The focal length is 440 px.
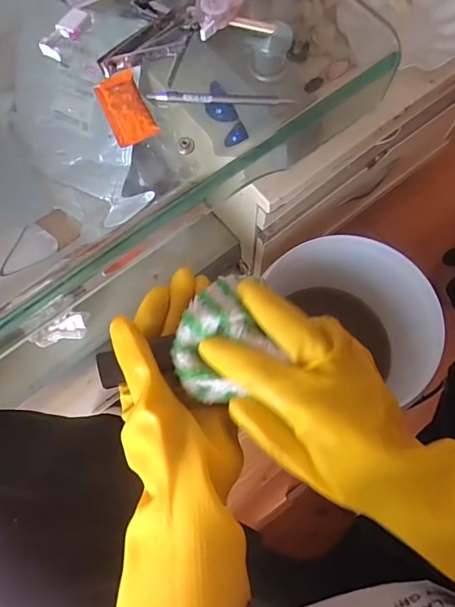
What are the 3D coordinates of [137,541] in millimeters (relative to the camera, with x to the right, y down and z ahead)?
(-57, 152, 281)

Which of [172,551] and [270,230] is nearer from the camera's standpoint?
[172,551]

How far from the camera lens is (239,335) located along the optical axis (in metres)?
0.288

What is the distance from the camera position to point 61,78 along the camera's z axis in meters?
0.641

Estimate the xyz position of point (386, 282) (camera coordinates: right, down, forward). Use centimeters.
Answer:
(23.0, -3.0, 63.9)

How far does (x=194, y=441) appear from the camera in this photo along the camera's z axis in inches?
11.09

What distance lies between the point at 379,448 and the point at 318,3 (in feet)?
1.801

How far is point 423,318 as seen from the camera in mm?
618

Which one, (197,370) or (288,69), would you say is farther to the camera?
(288,69)

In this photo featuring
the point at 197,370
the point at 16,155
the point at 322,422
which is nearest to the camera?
the point at 322,422

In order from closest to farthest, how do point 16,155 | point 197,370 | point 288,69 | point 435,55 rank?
point 197,370
point 288,69
point 435,55
point 16,155

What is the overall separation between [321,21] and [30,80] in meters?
0.429

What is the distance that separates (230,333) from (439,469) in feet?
0.540

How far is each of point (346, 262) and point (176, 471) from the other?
1.549 ft

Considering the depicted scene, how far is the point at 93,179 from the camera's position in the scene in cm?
65.4

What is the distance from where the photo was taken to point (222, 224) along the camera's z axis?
0.731m

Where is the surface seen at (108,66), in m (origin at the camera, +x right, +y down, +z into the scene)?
(-0.111, -0.220, 0.410)

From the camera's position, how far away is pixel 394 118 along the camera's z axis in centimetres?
57.3

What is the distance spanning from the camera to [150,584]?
271 mm

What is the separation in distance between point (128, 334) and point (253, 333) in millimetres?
83

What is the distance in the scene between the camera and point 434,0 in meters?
0.608

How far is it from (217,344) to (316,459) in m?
0.096

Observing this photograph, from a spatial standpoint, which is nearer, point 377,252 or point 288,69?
point 288,69
